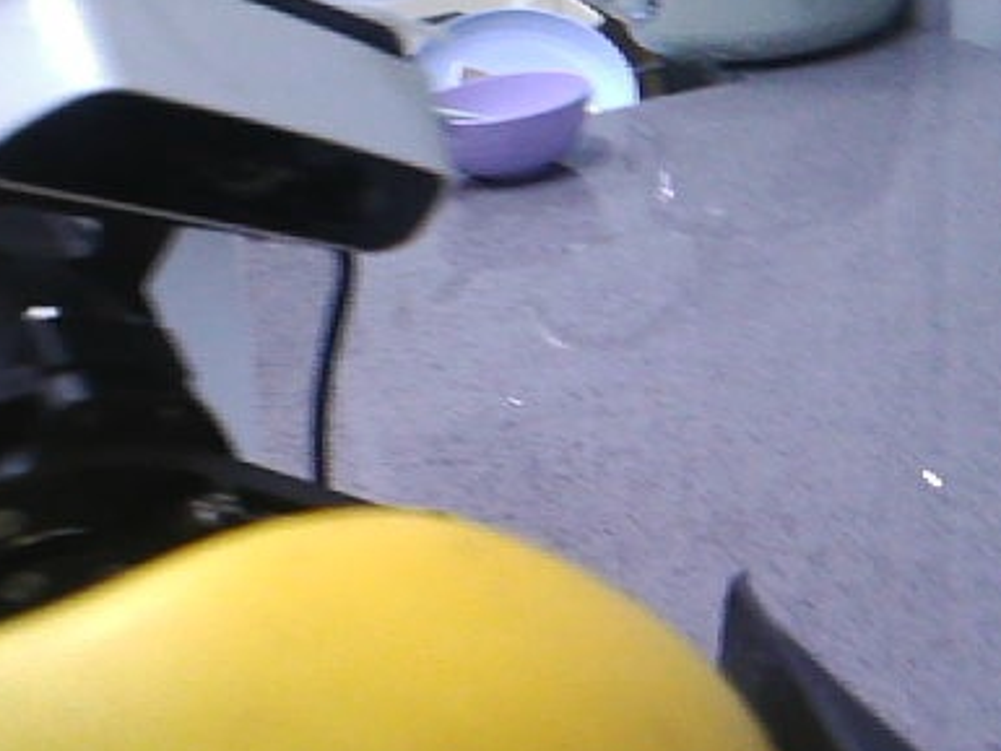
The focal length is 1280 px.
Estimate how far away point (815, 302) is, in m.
0.682
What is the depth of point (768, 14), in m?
1.068
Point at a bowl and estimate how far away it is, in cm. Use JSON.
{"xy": [513, 123], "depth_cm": 89.8}
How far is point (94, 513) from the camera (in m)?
0.181
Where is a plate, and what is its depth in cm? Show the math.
Location: (505, 40)
Endpoints: (429, 42), (630, 68)
Size in pixels = sqrt((630 - 429)^2 + (68 - 42)^2) = 203 px
True size ≈ 18.8 cm
Depth = focal length * true size / size in pixels = 1280 * 18.8 / 203 = 118.5 cm
